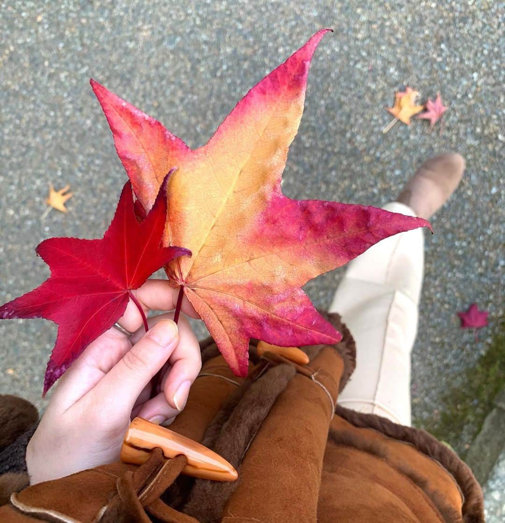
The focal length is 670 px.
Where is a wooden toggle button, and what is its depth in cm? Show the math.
Location: (174, 448)
Edge pixels: (126, 433), (238, 474)
Apparent size = √((238 − 126)² + (474 − 433)²) = 119 px
Real size ≈ 6.0 cm
Depth = focal length × real size / apparent size = 670 × 6.0 / 119 = 33.8 cm
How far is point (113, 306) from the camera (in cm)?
34.9
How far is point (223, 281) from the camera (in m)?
0.357
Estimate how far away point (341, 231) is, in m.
0.328
